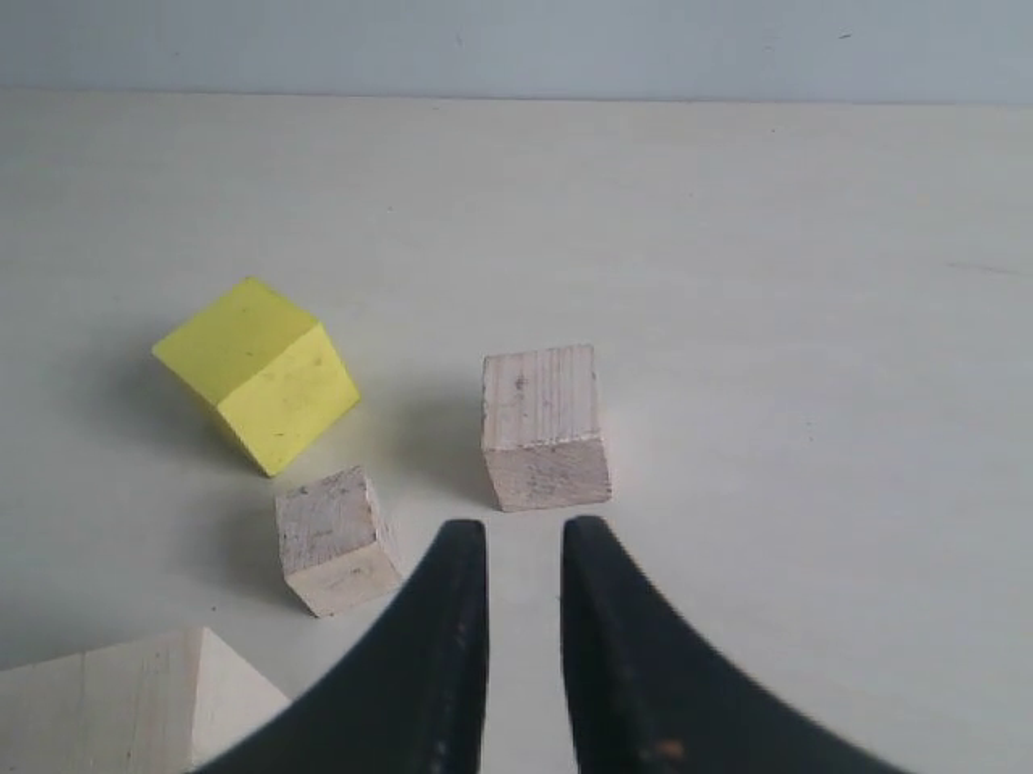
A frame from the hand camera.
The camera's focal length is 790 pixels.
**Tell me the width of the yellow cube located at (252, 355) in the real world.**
82 mm

